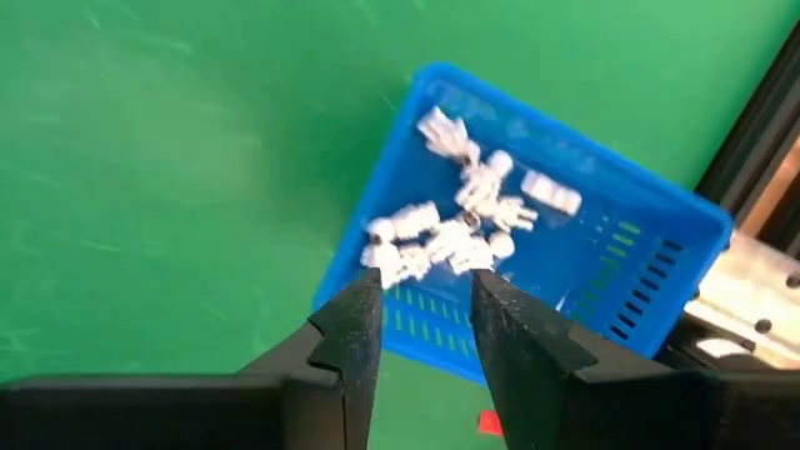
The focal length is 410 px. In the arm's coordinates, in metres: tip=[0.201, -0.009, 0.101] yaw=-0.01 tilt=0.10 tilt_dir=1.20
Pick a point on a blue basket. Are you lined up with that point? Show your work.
Blue basket: pixel (615, 261)
Going straight down, the gripper lands at: (414, 209)
Gap right in the image ≈ 0.108 m
Gap up in the image ≈ -0.030 m
Image right, in the arm's axes = (cos(yaw), sin(yaw)) = (cos(-0.01), sin(-0.01)) = (1.000, -0.010)
Image up, in the arm's axes = (-sin(yaw), cos(yaw)) = (0.010, 1.000)
Move = gap right × image right + gap up × image up = 0.108 × (1.000, -0.010) + (-0.030) × (0.010, 1.000) = (0.108, -0.031) m
New position = tip + move = (0.201, -0.009) + (0.108, -0.031) = (0.309, -0.040) m
Length of the move = √(0.108² + (-0.031)²) = 0.112 m
Lined up (within 0.02 m)? 0.112 ≥ 0.02, so no
